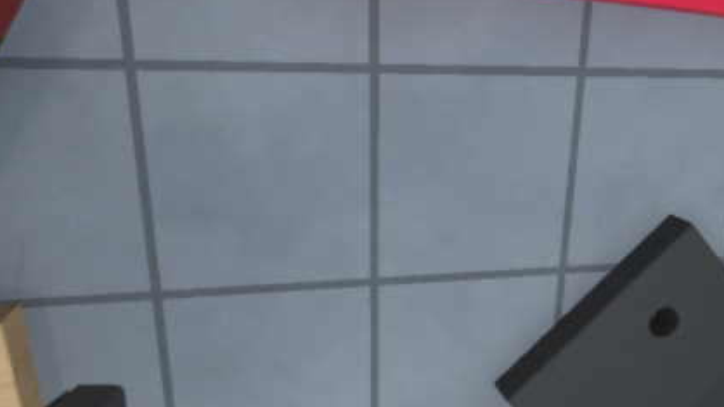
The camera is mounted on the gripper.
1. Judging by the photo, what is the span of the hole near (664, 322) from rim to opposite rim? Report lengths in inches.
0.4
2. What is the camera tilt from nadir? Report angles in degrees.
16
